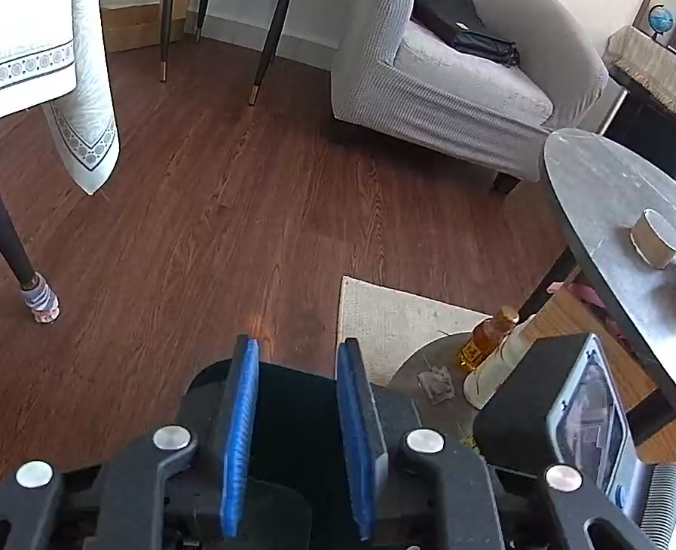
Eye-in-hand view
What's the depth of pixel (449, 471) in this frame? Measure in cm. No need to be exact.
From where the picture was taken, pixel (449, 471) is about 7 cm away.
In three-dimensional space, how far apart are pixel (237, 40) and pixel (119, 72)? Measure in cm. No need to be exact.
Between pixel (237, 40) and pixel (119, 72), the distance is 55 cm.
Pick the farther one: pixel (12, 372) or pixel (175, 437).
Between pixel (12, 372) and pixel (175, 437), the greater distance from the camera belongs to pixel (12, 372).
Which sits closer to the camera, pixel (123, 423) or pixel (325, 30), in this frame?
For pixel (123, 423) versus pixel (325, 30), closer to the camera is pixel (123, 423).
